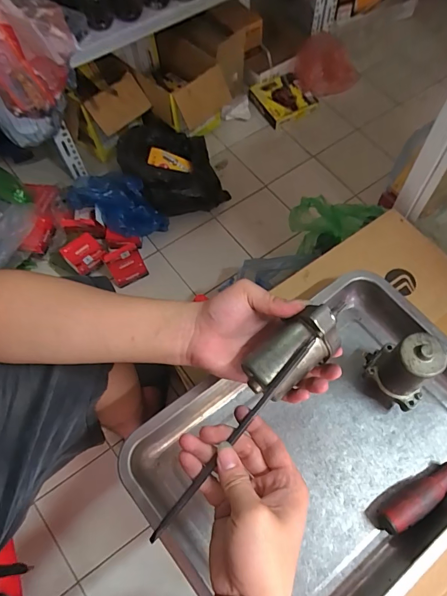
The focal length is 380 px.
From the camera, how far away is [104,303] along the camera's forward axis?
15.01 inches

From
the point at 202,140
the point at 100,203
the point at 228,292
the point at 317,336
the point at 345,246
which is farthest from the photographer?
the point at 202,140

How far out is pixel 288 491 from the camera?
0.268 metres

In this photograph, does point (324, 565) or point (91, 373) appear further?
point (91, 373)

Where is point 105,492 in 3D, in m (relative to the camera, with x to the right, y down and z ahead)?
(-0.267, 0.453, 0.813)

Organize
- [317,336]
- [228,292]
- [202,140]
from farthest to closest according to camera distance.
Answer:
[202,140] > [228,292] > [317,336]

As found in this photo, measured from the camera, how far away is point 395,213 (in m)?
0.581

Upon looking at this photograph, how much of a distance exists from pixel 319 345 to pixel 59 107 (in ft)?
3.120

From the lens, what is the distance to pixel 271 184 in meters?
1.232

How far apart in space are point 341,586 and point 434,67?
166.6 cm

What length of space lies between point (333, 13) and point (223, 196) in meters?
0.858

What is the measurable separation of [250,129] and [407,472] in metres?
1.208

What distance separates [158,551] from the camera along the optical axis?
2.412 feet

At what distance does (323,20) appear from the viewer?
4.868 feet

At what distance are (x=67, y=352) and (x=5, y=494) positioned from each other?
0.191 meters

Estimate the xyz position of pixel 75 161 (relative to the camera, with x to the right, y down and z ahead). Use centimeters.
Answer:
(-42.3, -36.9, 122.2)

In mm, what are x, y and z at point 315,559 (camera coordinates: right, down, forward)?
(100, 284, 354)

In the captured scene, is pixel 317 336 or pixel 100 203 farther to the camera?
pixel 100 203

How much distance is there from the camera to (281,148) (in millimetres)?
1305

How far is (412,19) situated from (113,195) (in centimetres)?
133.7

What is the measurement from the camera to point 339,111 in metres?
1.418

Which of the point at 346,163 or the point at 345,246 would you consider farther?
the point at 346,163

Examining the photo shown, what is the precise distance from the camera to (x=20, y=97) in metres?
0.973
